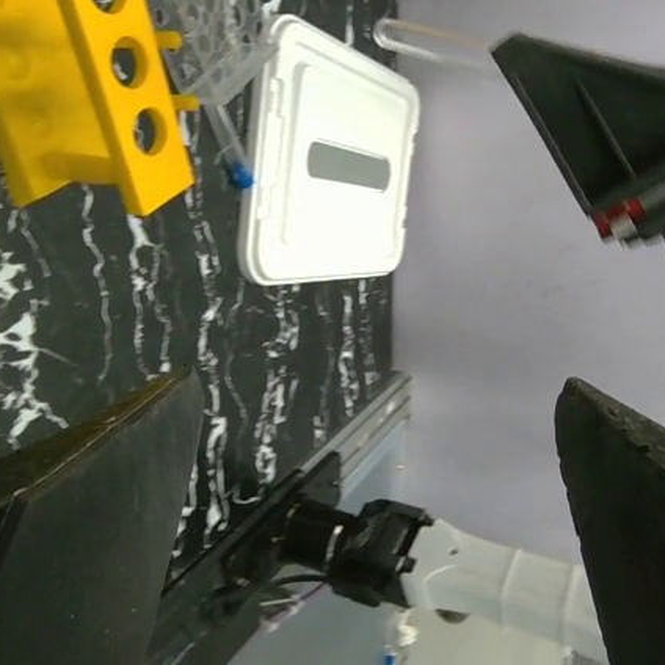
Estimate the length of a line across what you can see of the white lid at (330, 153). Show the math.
Physical size ~ 21.3 cm
Opposite edges: (316, 279), (343, 43)
Size in pixels = sqrt((343 - 316)**2 + (279 - 43)**2) = 238 px
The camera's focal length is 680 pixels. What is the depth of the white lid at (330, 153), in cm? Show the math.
Distance from the camera = focal length * physical size / size in pixels = 680 * 21.3 / 238 = 60.9 cm
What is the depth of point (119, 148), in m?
0.300
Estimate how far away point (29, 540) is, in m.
0.077
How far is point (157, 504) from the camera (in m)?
0.120
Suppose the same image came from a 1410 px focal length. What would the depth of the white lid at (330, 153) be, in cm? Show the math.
Distance from the camera = focal length * physical size / size in pixels = 1410 * 21.3 / 238 = 126.2 cm
